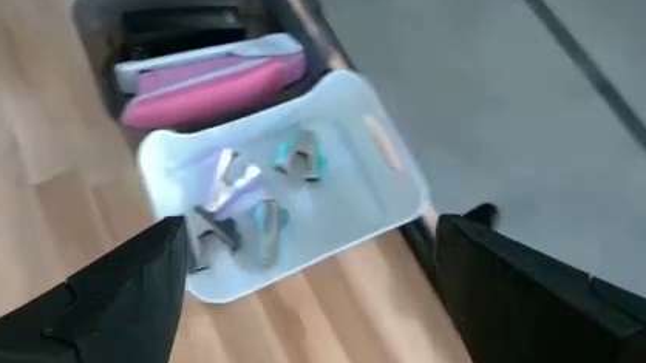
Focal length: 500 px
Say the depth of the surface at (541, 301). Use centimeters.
7.7 cm.

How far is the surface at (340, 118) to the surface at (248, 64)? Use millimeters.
99 mm.

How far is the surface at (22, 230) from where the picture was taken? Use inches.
15.6 in.

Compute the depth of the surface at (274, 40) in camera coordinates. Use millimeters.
463 mm.

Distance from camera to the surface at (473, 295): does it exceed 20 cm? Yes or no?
No.

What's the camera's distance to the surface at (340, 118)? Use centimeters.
46.6 cm.

